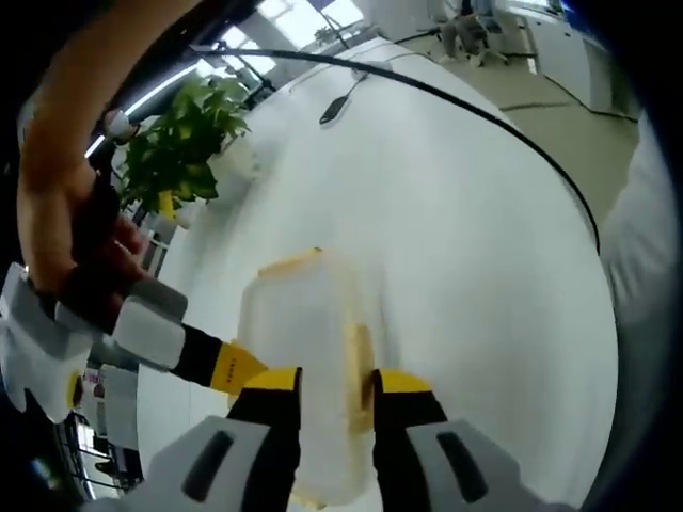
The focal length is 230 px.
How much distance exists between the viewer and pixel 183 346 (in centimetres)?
7.6

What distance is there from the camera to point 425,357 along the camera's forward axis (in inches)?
6.14

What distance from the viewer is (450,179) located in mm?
207

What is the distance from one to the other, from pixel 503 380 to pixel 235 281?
37.2cm

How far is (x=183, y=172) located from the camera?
0.34 m

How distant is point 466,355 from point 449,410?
4.4 centimetres

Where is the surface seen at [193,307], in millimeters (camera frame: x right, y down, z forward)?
(-308, 92, 404)

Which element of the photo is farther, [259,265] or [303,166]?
[303,166]

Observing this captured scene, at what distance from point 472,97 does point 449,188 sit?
0.21m

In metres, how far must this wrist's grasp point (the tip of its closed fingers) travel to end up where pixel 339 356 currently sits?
0.07

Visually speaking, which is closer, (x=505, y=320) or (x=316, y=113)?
(x=505, y=320)

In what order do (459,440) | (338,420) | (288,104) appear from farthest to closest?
(288,104) → (338,420) → (459,440)

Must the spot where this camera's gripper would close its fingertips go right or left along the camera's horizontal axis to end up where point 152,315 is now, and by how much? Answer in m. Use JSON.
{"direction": "left", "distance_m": 0.074}

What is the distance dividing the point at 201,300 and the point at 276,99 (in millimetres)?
1143

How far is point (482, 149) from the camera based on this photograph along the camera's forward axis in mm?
196

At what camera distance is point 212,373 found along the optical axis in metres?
0.09

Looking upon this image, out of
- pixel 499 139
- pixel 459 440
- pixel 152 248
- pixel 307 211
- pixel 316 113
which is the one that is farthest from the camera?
pixel 152 248

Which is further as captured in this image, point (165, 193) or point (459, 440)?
point (165, 193)

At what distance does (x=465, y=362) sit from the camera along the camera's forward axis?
5.39 inches

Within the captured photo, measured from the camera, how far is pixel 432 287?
6.96 inches

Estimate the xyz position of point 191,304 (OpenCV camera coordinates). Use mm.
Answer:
(-324, 88, 416)

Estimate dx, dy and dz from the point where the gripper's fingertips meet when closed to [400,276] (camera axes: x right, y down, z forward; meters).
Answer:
(0.059, -0.040, 0.073)

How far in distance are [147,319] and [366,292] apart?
0.583 ft

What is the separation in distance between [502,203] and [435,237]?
7.8 centimetres

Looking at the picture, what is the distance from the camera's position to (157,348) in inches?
2.56

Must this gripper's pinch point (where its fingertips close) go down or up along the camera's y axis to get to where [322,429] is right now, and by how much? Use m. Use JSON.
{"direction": "down", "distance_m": 0.100}

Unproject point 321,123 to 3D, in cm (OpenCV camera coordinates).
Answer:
(-3.5, -30.2, 41.2)
